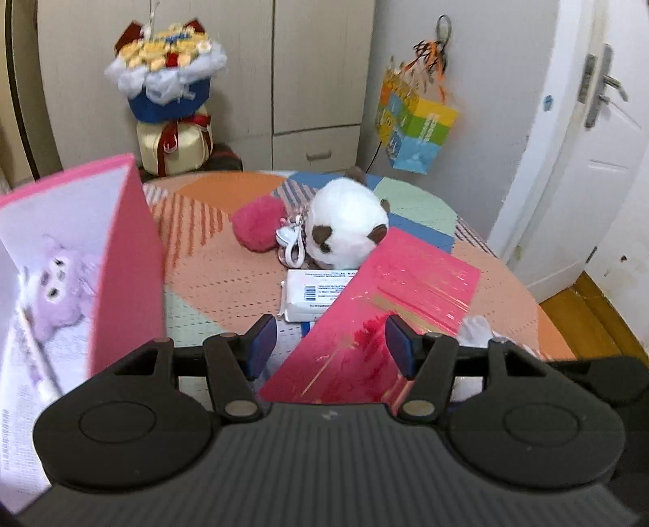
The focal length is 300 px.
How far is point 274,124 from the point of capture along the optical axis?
0.923 m

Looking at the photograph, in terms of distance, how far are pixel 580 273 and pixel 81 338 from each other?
1.820 meters

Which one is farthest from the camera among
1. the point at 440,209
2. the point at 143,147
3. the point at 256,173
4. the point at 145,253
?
the point at 143,147

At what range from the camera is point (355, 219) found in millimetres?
231

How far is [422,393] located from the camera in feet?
0.213

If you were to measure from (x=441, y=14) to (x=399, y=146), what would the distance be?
16.12 inches

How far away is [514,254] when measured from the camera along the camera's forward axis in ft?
2.444

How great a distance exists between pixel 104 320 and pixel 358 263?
0.187 meters

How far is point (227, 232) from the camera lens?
0.319 metres

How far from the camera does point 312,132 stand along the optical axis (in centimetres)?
101.1

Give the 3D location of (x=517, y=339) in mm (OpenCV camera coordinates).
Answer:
(183, 86, 243)

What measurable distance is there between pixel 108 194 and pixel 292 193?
238mm

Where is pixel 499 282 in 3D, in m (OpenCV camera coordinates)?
(0.193, 0.037, 0.302)

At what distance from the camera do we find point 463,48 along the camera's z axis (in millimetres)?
562

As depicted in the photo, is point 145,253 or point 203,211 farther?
point 203,211

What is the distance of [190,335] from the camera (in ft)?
0.725

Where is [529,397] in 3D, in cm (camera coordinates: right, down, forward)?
(4.8, 3.5, 5.4)

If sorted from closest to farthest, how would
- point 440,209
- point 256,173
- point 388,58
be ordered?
point 440,209, point 256,173, point 388,58

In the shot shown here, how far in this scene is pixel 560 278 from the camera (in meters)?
1.044

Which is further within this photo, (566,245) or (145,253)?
(566,245)

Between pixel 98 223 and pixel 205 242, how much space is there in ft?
0.389

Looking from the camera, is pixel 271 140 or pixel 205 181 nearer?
pixel 205 181

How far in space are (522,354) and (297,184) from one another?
38.1 centimetres
